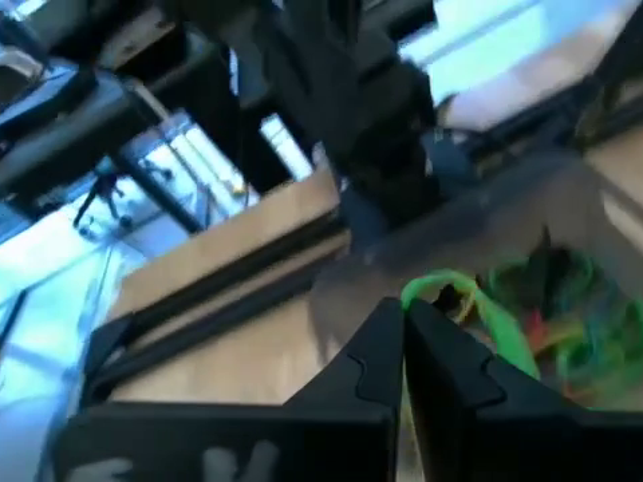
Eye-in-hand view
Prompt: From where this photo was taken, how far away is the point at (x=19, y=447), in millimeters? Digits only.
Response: 1905

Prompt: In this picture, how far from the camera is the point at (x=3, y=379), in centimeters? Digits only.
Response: 230.6

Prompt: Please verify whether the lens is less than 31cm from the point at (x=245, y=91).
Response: No.

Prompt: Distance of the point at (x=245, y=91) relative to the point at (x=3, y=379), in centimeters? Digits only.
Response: 245.1

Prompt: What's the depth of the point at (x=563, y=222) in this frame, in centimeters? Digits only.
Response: 28.7

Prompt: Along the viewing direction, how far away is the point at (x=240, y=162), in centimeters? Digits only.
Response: 68.4

